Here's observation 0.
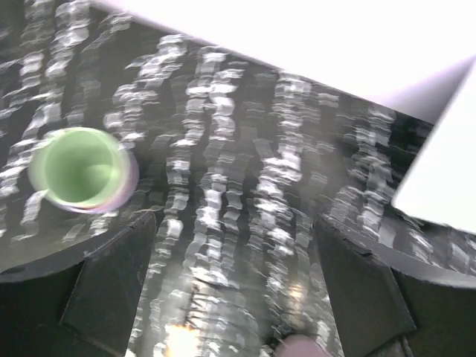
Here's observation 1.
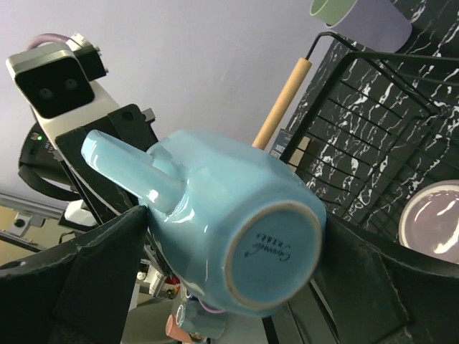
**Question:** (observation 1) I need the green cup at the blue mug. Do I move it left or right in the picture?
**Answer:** left

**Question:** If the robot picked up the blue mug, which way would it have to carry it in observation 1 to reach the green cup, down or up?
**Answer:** up

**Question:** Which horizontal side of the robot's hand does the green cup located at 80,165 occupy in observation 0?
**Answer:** left

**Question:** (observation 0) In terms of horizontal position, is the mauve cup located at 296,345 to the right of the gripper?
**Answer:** yep

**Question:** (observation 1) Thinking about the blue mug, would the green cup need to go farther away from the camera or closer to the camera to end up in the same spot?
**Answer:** closer

